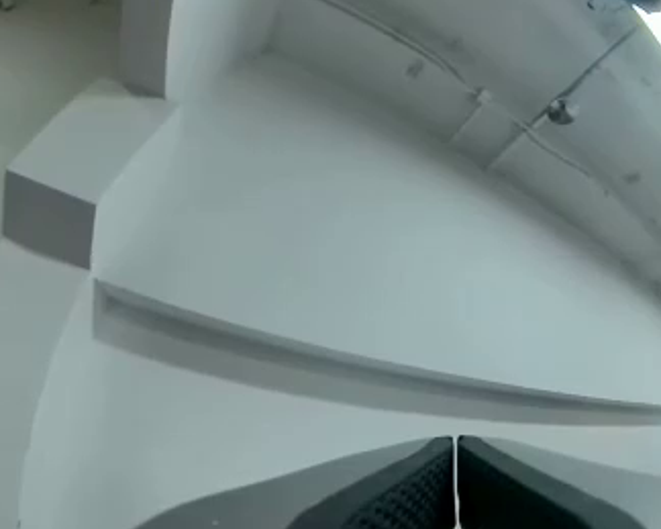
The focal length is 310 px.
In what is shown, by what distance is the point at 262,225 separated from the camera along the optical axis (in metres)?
1.27

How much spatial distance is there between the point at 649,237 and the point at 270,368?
3596mm

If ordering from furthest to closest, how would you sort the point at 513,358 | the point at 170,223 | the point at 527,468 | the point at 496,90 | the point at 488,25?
the point at 496,90
the point at 488,25
the point at 513,358
the point at 170,223
the point at 527,468

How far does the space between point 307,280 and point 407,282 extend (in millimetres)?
441

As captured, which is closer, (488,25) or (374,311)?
(374,311)

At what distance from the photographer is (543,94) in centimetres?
169.5

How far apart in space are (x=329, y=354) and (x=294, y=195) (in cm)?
68.7

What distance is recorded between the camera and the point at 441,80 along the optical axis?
1.75 m

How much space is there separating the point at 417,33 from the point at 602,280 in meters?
2.54

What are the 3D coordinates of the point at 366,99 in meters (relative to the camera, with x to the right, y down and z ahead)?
(0.179, -1.109, 1.992)

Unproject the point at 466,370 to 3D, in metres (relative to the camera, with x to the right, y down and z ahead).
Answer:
(0.559, 0.464, 1.189)

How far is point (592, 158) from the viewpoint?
1927 mm

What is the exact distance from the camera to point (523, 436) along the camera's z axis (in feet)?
4.10

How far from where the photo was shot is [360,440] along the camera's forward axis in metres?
1.10

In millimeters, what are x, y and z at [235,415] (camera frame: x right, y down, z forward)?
(-351, 503, 1052)

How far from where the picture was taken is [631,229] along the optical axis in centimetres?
205.6

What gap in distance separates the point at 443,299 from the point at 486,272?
1.298 ft

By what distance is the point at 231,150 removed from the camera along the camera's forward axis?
1.41 m

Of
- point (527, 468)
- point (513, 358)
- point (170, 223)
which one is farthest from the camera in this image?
point (513, 358)

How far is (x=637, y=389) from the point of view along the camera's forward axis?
1470 mm

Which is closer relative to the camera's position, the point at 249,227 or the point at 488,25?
the point at 249,227

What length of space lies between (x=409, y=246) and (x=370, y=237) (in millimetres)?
201
